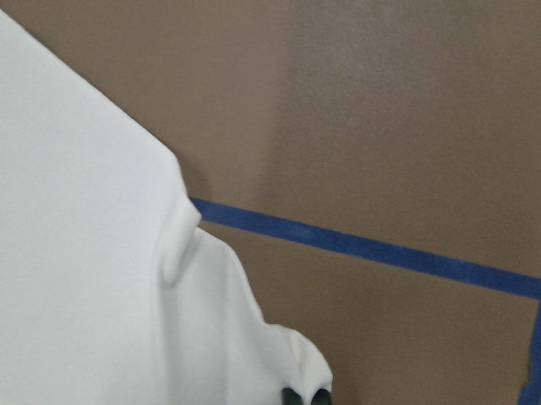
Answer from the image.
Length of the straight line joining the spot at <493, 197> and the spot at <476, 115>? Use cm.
Best guess: 4.0 cm.
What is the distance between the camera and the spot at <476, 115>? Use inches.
Roughly 7.3 in from the viewpoint.
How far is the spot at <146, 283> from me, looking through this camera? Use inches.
The camera is 7.3 in from the spot at <146, 283>.
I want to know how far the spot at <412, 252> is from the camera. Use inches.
That's 7.3 in.
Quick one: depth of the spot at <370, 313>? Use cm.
Maybe 18.7 cm.
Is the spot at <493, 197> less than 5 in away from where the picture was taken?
No.
